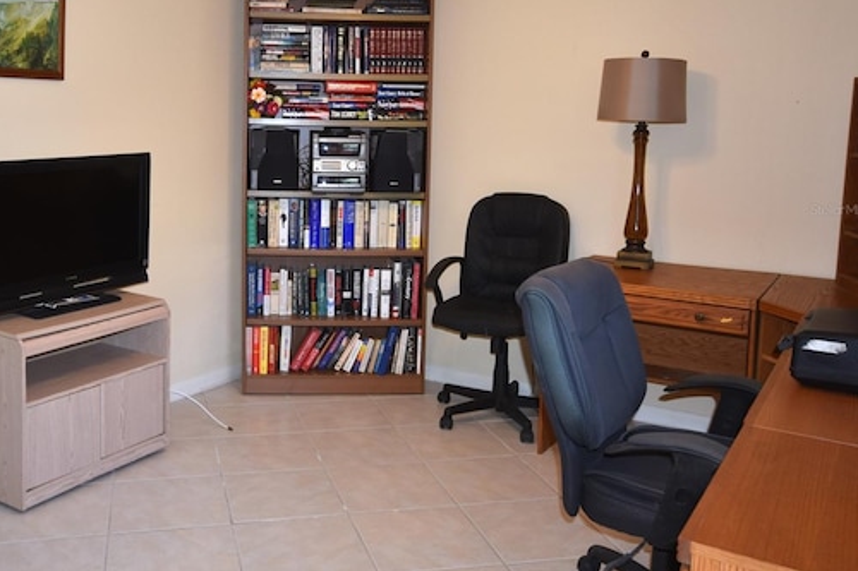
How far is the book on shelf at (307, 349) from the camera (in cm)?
427.0
